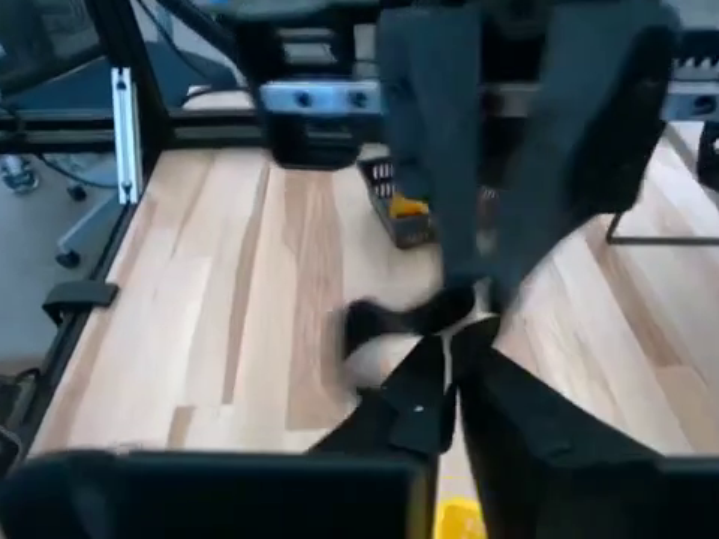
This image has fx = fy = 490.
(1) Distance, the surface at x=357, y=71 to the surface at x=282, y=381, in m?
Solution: 0.303 metres.
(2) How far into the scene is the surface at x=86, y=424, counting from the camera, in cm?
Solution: 39.0 centimetres.
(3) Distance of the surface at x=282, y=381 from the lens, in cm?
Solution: 40.9 centimetres.
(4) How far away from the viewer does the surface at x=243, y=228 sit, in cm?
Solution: 54.8 centimetres.
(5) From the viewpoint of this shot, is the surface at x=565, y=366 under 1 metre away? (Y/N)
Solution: Y.
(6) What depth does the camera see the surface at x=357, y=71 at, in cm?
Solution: 15.8 centimetres.
